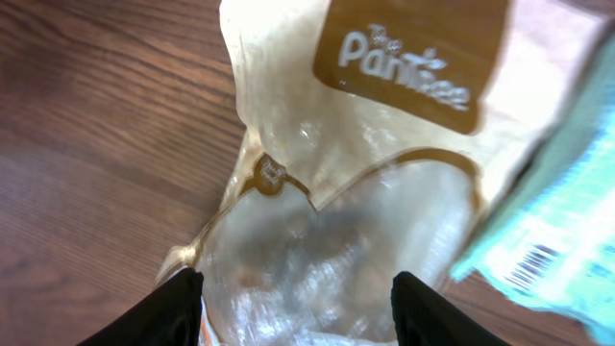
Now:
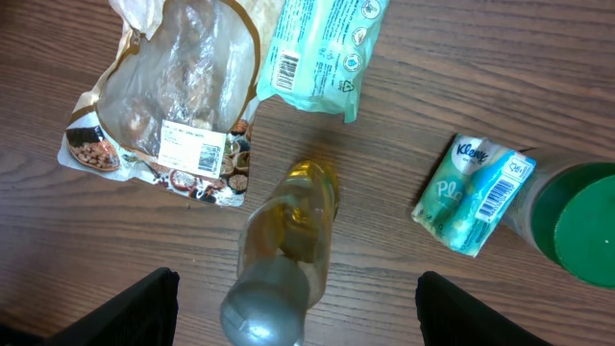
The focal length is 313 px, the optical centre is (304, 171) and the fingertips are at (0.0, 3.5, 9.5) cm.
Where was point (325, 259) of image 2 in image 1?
out of view
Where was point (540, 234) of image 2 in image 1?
out of view
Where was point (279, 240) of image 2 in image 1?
out of view
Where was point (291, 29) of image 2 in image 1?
[566, 213]
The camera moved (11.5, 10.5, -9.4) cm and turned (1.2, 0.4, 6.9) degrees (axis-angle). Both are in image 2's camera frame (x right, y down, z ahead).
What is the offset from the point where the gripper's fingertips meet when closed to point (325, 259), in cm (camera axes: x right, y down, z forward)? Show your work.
In image 1: out of view, so can't triangulate
Depth by eye ≈ 14.8 cm
Right of the camera = (x - centre x) * depth / focal length = (325 - 304) * 14.8 / 313 = 1.0 cm
Down from the camera = (y - centre y) * depth / focal length = (259 - 171) * 14.8 / 313 = 4.2 cm
From the fingertips = (right, down, depth) - fingertips = (1.0, 4.2, 14.8) - (0.0, 3.5, 9.5) = (1.0, 0.7, 5.3) cm
Would the fingertips close on that exact spot? no
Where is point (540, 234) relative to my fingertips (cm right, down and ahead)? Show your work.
In image 1: out of view, so can't triangulate
Depth by eye ≈ 17.8 cm
Right of the camera ≈ 13.6 cm
Down from the camera ≈ 3.6 cm
From the fingertips = (right, down, depth) - fingertips = (13.6, 3.6, 17.8) - (0.0, 3.5, 9.5) = (13.6, 0.1, 8.3) cm
Would the fingertips close on that exact spot? no
